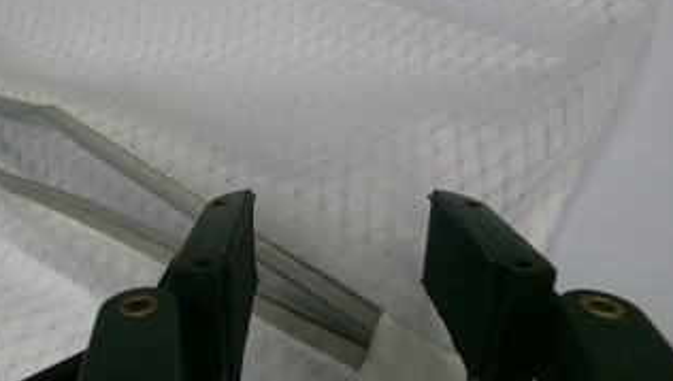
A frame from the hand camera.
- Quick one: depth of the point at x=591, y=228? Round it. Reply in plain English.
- The z-distance from the camera to the point at x=591, y=228 is 15 centimetres.
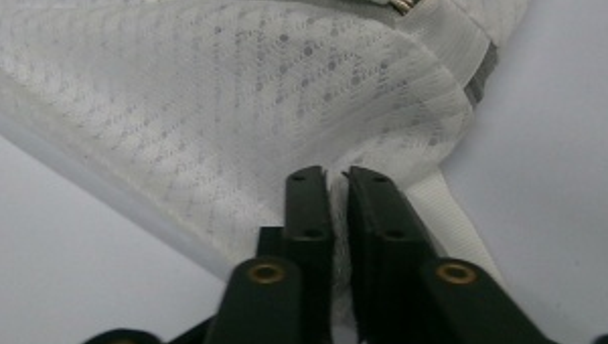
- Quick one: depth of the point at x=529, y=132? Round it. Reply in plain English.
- The z-distance from the camera to the point at x=529, y=132 is 14 centimetres.
